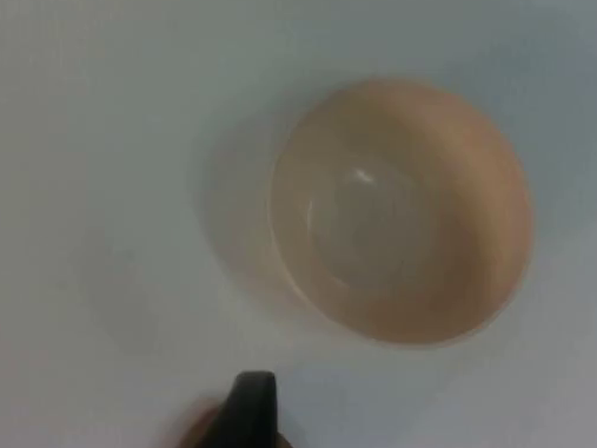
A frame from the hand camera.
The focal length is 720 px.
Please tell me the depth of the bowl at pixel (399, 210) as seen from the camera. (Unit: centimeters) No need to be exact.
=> 44
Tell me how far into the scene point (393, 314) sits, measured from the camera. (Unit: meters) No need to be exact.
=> 0.40
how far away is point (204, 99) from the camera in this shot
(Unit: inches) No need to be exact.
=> 17
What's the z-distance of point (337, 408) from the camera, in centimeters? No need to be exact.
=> 40
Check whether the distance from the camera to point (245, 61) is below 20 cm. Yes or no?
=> No
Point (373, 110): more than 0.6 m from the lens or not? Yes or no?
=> No
